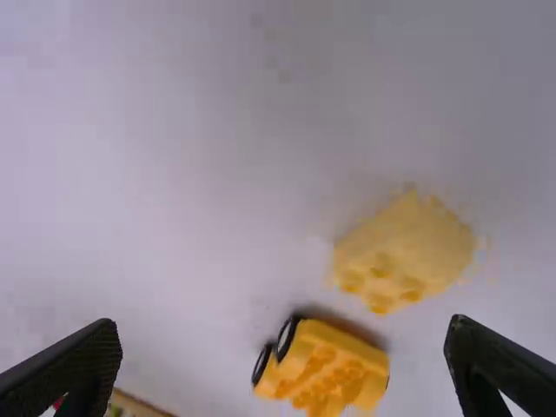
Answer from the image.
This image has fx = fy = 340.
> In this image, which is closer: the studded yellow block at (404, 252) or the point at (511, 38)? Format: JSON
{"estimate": "point at (511, 38)"}
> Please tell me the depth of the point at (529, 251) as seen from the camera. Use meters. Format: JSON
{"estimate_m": 0.124}
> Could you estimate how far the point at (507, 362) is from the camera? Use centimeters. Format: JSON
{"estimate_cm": 6.9}
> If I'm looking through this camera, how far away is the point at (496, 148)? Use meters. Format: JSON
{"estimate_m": 0.103}
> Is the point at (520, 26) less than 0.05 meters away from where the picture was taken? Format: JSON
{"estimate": false}
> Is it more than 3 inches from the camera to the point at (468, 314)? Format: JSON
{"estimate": true}
